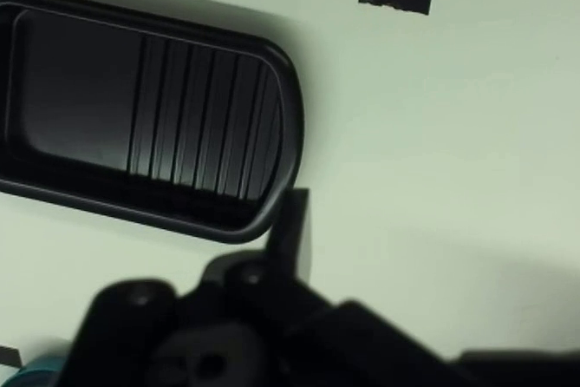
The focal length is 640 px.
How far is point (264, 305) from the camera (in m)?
0.106
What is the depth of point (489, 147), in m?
0.456
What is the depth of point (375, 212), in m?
0.475
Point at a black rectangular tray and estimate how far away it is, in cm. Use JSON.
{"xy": [127, 107], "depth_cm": 47.7}
